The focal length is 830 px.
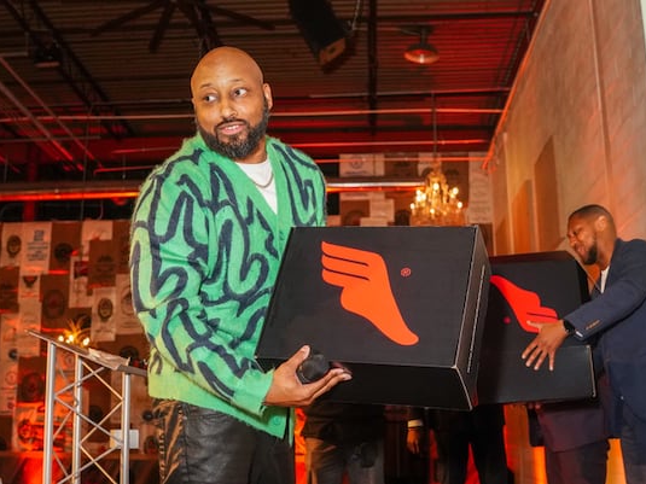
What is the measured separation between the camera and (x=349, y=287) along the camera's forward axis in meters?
1.38

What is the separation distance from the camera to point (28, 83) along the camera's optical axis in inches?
398

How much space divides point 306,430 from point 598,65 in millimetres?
3291

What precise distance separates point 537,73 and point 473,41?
1.57 meters

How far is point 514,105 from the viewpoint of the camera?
9011 millimetres

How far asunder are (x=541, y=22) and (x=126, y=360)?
15.8ft

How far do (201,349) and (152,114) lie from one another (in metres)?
9.93

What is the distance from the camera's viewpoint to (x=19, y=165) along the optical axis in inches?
490

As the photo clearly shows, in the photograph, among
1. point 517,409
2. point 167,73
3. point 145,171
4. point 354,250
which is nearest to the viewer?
point 354,250

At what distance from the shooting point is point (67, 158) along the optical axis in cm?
1120

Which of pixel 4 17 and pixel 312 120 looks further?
pixel 312 120

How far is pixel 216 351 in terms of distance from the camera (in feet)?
4.48

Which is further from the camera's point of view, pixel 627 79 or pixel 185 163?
pixel 627 79

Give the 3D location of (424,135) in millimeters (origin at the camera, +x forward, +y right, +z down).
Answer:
(11249, 1368, -1433)

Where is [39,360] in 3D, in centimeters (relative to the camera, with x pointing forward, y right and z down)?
(1083, -369, 154)

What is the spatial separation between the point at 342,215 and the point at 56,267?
12.9 ft

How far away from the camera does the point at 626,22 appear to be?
456 cm

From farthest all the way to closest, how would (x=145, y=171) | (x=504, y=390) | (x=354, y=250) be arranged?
(x=145, y=171) → (x=504, y=390) → (x=354, y=250)

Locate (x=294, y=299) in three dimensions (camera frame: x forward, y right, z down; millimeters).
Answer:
(1392, -48, 97)

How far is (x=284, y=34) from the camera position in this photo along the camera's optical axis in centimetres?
888

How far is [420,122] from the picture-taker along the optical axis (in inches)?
437

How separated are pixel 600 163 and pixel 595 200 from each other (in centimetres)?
29

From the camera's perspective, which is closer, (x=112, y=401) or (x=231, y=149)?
(x=231, y=149)
